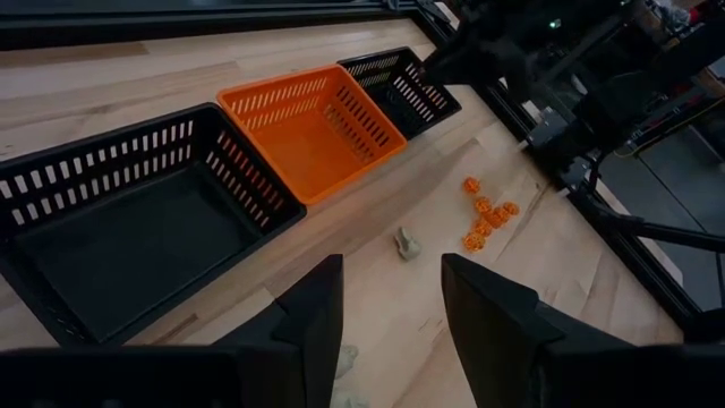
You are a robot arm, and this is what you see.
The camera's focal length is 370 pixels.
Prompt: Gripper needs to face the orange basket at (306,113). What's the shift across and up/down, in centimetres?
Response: 7.5 cm to the left, 1.5 cm up

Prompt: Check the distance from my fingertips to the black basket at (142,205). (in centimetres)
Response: ~23.3 cm

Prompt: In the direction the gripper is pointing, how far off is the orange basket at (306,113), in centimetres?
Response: ~30.7 cm

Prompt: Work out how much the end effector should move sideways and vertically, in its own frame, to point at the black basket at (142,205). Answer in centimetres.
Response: 17.3 cm to the left, 3.4 cm down

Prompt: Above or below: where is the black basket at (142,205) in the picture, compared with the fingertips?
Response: above

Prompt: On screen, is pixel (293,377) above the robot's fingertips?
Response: no

